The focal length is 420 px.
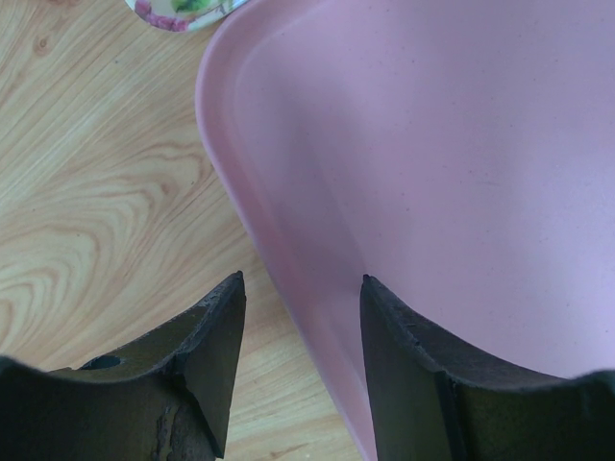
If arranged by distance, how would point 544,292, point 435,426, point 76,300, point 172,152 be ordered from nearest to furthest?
point 435,426 < point 544,292 < point 172,152 < point 76,300

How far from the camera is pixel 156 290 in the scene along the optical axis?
0.180m

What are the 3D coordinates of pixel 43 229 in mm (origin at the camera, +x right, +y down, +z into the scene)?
(-119, -1, 186)

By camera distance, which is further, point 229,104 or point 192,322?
point 229,104

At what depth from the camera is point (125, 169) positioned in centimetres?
16.8

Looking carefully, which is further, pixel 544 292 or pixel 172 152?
pixel 172 152

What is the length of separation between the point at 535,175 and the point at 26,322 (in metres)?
0.233

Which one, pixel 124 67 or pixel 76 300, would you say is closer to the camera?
pixel 124 67

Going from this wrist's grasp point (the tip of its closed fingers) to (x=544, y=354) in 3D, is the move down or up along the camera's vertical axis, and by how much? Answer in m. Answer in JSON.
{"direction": "down", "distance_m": 0.025}

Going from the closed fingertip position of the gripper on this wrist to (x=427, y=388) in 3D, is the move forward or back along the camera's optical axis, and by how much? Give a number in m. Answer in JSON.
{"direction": "back", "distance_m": 0.080}

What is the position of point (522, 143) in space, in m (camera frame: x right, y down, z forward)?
(0.067, -0.027, 0.129)

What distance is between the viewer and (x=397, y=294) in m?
0.151

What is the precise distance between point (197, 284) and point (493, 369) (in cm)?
12.8

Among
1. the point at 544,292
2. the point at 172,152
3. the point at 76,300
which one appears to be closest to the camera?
the point at 544,292

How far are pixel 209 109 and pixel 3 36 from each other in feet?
0.321

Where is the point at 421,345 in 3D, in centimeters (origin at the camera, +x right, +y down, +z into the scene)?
(2.4, 2.4, 8.6)

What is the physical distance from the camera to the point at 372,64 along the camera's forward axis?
13.3 cm

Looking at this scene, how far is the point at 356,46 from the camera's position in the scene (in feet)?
0.434

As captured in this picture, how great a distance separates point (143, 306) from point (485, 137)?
0.153 meters

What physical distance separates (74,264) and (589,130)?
0.205 m

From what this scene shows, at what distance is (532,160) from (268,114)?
0.286ft

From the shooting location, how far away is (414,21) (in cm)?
12.7

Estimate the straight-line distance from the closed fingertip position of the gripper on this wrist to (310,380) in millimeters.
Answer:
50

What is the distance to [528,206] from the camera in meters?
0.132

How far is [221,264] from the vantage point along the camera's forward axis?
0.553 ft

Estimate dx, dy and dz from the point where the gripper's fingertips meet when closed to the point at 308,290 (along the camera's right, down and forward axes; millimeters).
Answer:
(2, 4, 10)

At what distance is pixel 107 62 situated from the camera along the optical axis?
157 millimetres
